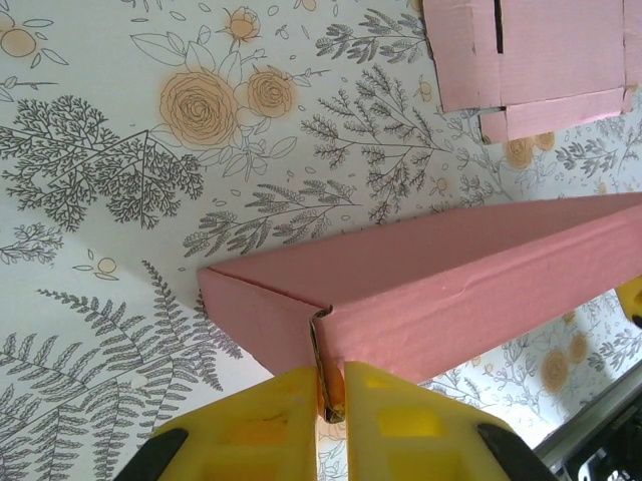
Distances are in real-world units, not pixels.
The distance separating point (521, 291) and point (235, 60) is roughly 18.3 cm.
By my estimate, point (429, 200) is 28.0 cm from the camera.
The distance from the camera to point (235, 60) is 21.3 cm.
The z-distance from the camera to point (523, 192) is 33.1 cm.
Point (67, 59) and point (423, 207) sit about 22.0 cm from each other.
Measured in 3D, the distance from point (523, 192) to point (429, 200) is 10.8 cm.
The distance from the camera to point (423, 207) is 27.6 cm.
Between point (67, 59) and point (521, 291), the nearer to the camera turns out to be point (521, 291).
